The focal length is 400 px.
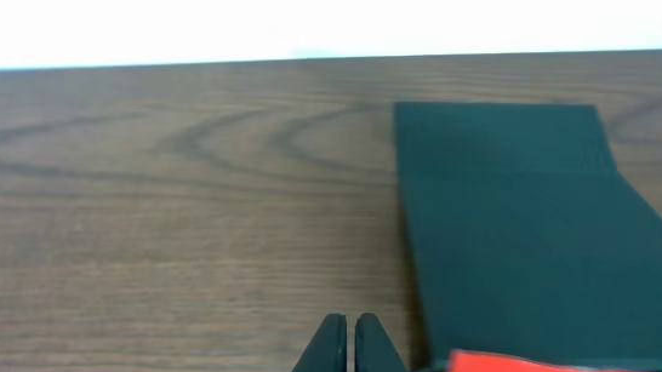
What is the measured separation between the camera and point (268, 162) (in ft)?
1.16

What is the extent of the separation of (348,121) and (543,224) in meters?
0.19

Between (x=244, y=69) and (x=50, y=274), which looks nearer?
(x=50, y=274)

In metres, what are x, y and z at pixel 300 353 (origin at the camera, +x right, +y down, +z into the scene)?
(-0.022, 0.119, 0.279)

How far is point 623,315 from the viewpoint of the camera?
0.724 feet

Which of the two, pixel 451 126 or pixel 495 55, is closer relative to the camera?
pixel 451 126

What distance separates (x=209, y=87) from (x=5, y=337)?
0.26 m

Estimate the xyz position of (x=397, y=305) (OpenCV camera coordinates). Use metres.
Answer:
(0.050, 0.091, 0.293)

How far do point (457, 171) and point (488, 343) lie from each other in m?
0.17

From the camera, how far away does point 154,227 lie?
327 millimetres

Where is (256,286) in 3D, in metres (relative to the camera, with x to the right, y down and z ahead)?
(-0.057, 0.077, 0.302)

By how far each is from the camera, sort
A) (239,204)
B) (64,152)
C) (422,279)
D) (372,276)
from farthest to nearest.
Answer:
(64,152), (239,204), (372,276), (422,279)

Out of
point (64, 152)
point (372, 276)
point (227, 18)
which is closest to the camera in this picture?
point (372, 276)

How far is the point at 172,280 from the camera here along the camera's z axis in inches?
12.03

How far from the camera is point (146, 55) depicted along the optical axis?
415 millimetres

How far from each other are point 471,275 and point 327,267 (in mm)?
110

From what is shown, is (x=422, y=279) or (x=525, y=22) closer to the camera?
(x=422, y=279)

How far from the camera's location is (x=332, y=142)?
363 mm

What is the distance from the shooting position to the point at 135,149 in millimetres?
363

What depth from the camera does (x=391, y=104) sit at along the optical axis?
38.2cm

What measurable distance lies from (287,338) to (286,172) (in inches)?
5.45

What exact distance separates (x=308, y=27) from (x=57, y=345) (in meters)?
0.34

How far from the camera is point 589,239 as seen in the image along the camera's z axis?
0.892 ft
